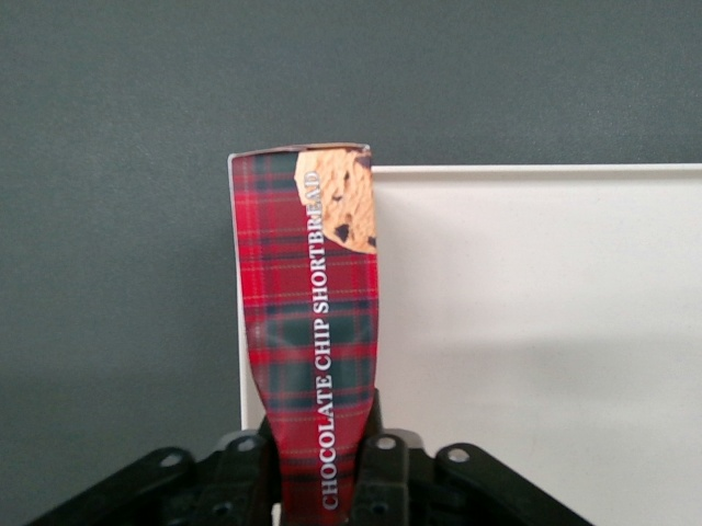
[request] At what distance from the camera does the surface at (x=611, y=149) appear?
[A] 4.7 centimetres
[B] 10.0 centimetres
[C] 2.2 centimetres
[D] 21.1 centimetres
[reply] D
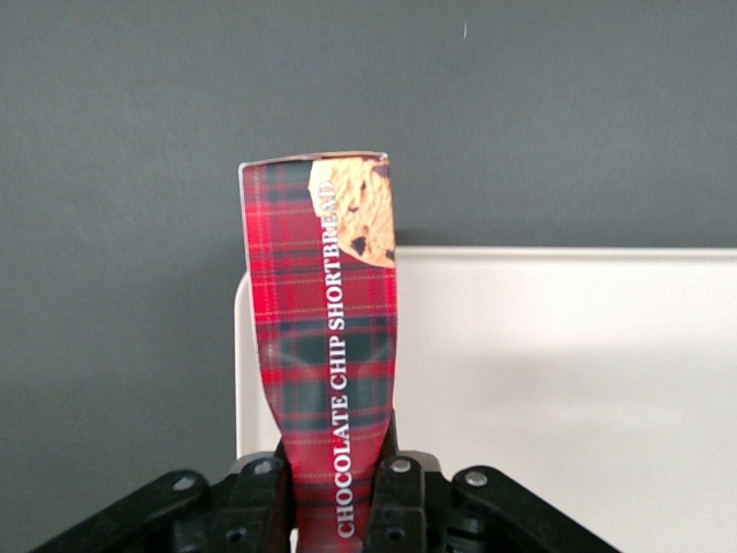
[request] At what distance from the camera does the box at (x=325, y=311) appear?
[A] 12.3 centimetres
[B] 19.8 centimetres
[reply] A
